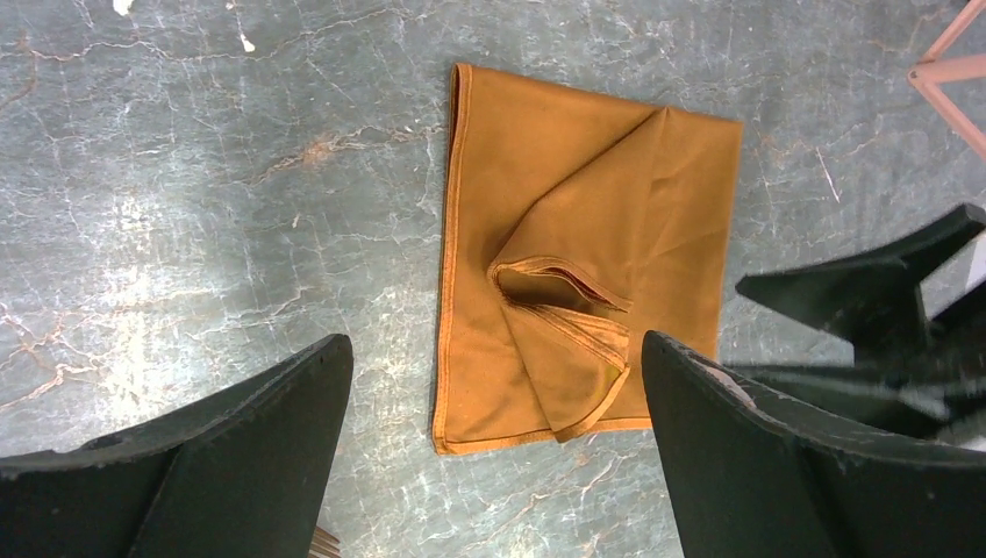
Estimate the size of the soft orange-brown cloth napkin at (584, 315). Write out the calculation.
True size ≈ 22.6 cm
Edge pixels: (578, 435), (597, 94)
Apparent size = √((597 − 578)² + (435 − 94)²) = 342 px
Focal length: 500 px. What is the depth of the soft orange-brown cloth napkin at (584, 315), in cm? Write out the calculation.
Depth = focal length × true size ÷ apparent size = 500 × 22.6 ÷ 342 = 33.0 cm
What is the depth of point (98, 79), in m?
0.213
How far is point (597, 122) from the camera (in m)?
0.337
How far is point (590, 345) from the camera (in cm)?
30.2
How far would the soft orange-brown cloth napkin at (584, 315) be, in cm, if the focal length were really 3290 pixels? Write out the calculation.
Depth = focal length × true size ÷ apparent size = 3290 × 22.6 ÷ 342 = 217.4 cm
